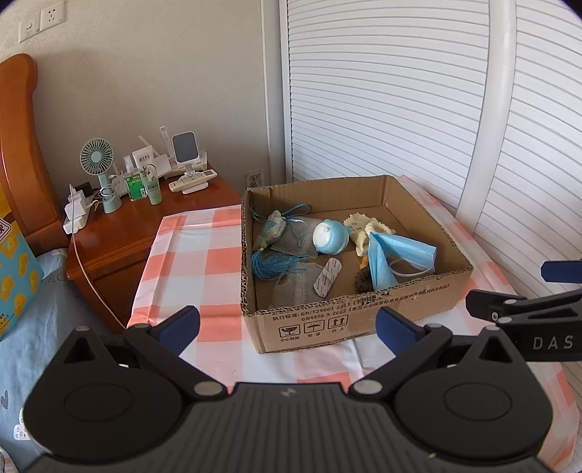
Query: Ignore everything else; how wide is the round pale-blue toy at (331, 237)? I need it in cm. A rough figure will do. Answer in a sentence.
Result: Width-wise, the round pale-blue toy at (331, 237) comes in at 5 centimeters.
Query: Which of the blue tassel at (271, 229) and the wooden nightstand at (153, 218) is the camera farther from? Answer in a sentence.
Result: Ranking the blue tassel at (271, 229) and the wooden nightstand at (153, 218) by depth, the farther comes out as the wooden nightstand.
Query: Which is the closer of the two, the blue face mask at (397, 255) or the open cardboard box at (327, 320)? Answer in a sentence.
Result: Between the blue face mask at (397, 255) and the open cardboard box at (327, 320), the one more in the foreground is the open cardboard box.
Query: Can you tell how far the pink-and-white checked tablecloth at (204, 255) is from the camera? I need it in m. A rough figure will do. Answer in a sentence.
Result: The camera sees the pink-and-white checked tablecloth at (204, 255) at a depth of 0.41 meters.
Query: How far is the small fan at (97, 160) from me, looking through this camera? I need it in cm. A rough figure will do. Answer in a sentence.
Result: The distance between the lens and the small fan at (97, 160) is 57 centimeters.
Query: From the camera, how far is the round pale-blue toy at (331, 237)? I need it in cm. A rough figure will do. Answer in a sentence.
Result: The round pale-blue toy at (331, 237) appears at a camera distance of 34 centimeters.
